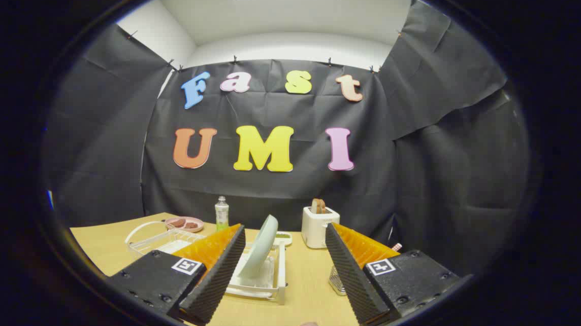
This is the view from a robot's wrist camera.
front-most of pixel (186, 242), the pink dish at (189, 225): pixel (186, 242)
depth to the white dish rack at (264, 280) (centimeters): 30
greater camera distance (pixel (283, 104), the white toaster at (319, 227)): pixel (283, 104)
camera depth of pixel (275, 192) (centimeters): 85
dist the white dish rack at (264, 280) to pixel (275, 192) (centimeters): 57
